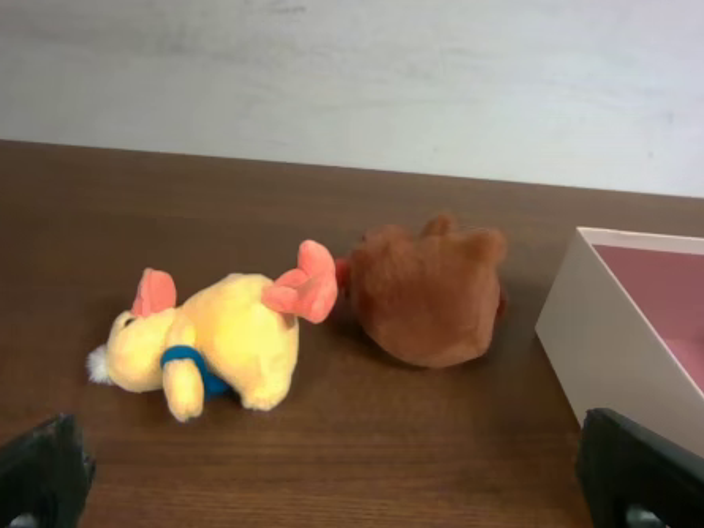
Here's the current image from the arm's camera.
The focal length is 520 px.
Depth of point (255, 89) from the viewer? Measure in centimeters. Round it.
58 cm.
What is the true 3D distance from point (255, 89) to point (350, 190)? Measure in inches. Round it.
6 in.
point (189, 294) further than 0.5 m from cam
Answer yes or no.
No.
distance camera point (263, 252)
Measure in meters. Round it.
0.46 m.
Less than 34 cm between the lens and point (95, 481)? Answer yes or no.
Yes.
